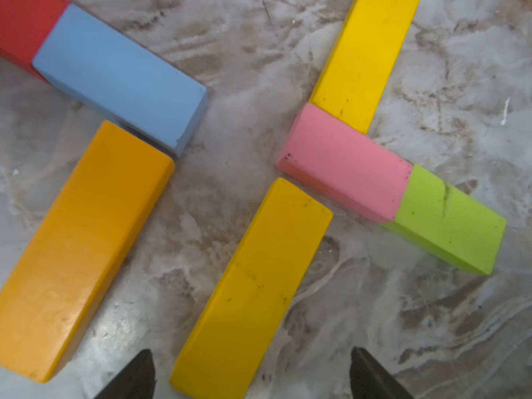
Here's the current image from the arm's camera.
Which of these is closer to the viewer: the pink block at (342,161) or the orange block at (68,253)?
The orange block
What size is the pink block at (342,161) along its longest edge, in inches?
~2.4 inches
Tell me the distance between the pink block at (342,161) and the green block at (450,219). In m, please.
~0.062 meters
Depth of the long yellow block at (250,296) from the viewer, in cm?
~10.3 centimeters
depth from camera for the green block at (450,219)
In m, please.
~0.122 meters
